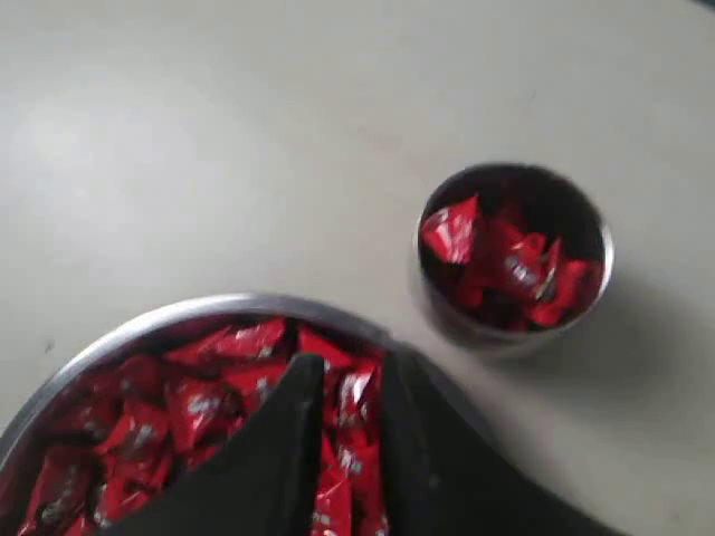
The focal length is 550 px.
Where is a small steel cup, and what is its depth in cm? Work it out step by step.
Location: (556, 209)
Edge pixels: (437, 187), (573, 323)
Size in pixels = √((573 − 437)² + (323 − 187)²) = 192 px
Physical size ≈ 6.5 cm
Depth = focal length × physical size ÷ size in pixels = 550 × 6.5 ÷ 192 = 18.6 cm
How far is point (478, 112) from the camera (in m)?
0.29
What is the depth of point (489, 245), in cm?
19.6
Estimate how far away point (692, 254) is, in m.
0.25
